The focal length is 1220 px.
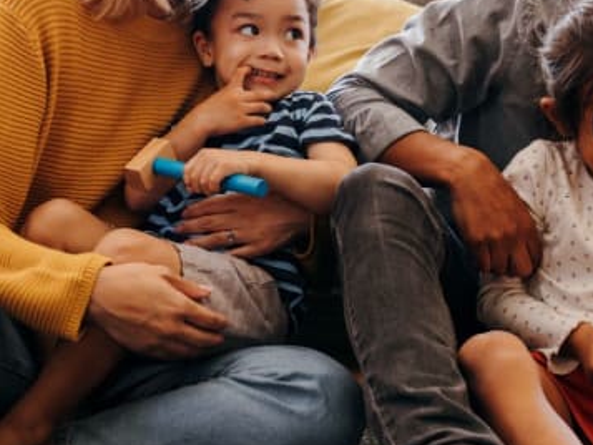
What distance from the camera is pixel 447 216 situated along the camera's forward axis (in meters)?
1.36

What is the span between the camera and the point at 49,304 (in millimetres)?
1094

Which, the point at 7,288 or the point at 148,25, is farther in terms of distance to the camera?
the point at 148,25

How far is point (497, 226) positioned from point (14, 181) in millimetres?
476

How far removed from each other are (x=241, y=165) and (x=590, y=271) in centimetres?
37

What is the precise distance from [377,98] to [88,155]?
0.32m

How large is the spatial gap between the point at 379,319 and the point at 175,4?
47cm

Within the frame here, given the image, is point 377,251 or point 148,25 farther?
point 148,25

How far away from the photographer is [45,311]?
109cm

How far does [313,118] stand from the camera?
52.1 inches

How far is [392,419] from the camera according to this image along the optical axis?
104 cm

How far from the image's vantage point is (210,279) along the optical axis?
1.20 m

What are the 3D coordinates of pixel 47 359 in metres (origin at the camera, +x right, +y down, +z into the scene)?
(-0.25, 0.14, 1.22)

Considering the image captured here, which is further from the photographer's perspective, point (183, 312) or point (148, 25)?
point (148, 25)

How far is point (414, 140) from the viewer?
1.29 m

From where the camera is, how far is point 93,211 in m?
1.30

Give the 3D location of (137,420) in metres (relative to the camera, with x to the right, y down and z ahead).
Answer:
(-0.16, 0.19, 1.20)

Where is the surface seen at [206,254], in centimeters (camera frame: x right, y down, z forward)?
(-9, 3, 122)

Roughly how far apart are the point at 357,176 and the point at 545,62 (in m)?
0.24

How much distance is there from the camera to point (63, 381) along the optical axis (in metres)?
1.19

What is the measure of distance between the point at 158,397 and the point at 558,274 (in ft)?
1.38
